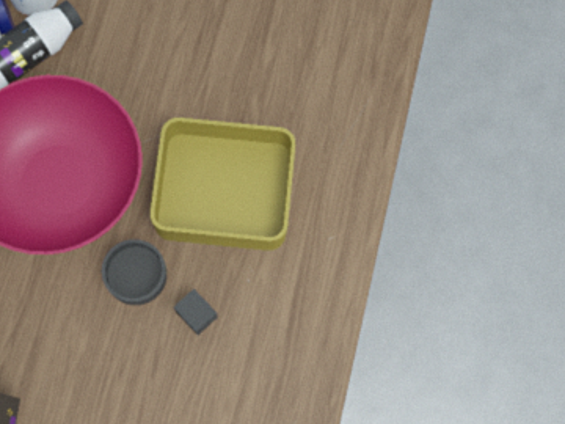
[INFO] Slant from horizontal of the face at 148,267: 0 degrees
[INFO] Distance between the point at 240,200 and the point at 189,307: 12.9 cm
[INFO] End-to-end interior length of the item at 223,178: 12.8 cm
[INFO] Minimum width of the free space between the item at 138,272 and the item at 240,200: 1.5 cm
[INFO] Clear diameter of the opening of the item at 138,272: 5.6 cm
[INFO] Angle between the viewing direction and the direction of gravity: 17 degrees
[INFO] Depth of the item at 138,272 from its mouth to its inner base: 1.6 cm
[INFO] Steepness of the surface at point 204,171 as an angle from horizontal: 0 degrees
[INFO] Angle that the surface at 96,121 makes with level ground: 44 degrees
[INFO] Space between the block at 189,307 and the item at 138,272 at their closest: 2.4 cm
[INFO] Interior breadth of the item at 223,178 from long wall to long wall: 11.1 cm
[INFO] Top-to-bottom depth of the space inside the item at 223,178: 3.5 cm
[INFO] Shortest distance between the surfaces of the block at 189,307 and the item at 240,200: 5.2 cm
